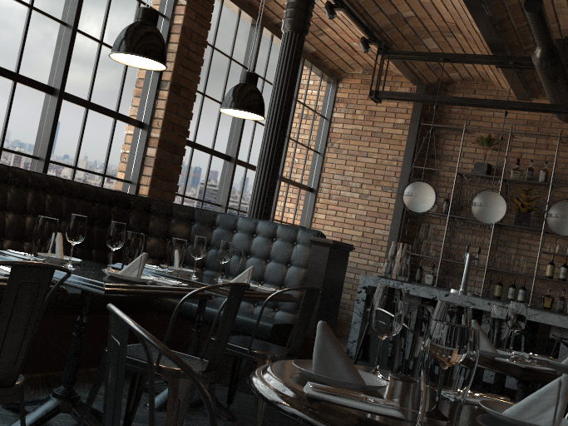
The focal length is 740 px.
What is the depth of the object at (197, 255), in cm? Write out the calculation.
Edge pixels: (199, 235), (194, 281)
Actual size: about 27.3 cm
Size in pixels = sqrt((199 - 194)^2 + (281 - 235)^2) = 46 px
Distance from the camera = focal length * actual size / size in pixels = 740 * 27.3 / 46 = 439.2 cm
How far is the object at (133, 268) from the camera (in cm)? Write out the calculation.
Edge pixels: (105, 272), (147, 254)
Actual size: about 21.3 cm
Size in pixels = sqrt((147 - 105)^2 + (272 - 254)^2) = 46 px
Distance from the camera = focal length * actual size / size in pixels = 740 * 21.3 / 46 = 342.7 cm
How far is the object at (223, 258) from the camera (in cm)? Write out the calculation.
Edge pixels: (229, 241), (216, 282)
Actual size: about 26.6 cm
Size in pixels = sqrt((229 - 216)^2 + (282 - 241)^2) = 43 px
Distance from the camera = focal length * actual size / size in pixels = 740 * 26.6 / 43 = 457.8 cm
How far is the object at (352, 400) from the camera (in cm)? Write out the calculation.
Edge pixels: (303, 389), (414, 412)
Actual size: about 24.1 cm
Size in pixels = sqrt((414 - 303)^2 + (412 - 389)^2) = 113 px
Distance from the camera = focal length * actual size / size in pixels = 740 * 24.1 / 113 = 157.8 cm
